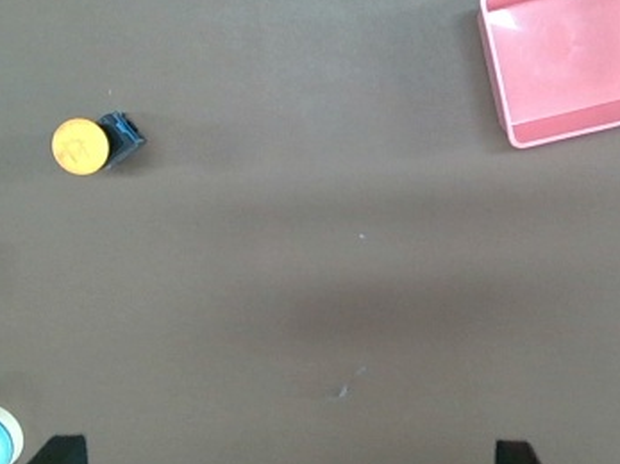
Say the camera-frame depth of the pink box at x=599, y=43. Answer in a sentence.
The camera is separated from the pink box at x=599, y=43 by 507mm.
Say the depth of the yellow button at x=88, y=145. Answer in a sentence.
The camera is separated from the yellow button at x=88, y=145 by 480mm.
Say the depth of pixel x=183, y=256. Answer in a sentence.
The camera is separated from pixel x=183, y=256 by 572mm.
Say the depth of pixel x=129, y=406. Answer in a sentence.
The camera is separated from pixel x=129, y=406 by 603mm.
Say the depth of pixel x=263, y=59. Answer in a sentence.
The camera is separated from pixel x=263, y=59 by 534mm.
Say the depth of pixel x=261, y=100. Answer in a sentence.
The camera is separated from pixel x=261, y=100 by 541mm.
